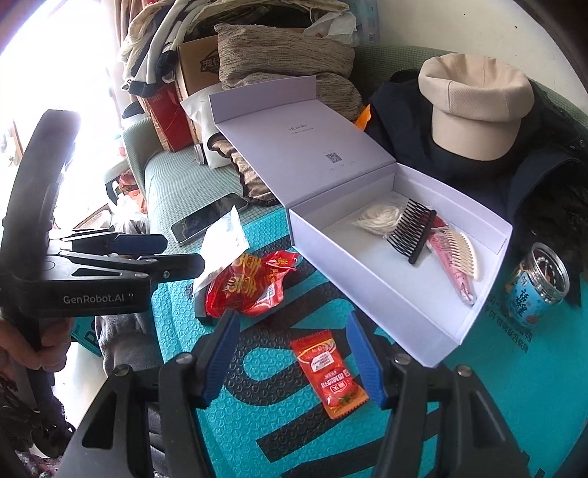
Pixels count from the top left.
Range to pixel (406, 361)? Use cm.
Roughly 7.2 centimetres
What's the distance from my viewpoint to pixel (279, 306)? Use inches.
Roughly 9.4 inches
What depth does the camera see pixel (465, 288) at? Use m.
Roughly 0.207 metres
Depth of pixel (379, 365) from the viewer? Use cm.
Roughly 7.2 centimetres
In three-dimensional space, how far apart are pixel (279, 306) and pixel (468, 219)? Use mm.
Roughly 301 millimetres
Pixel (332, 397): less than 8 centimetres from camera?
No
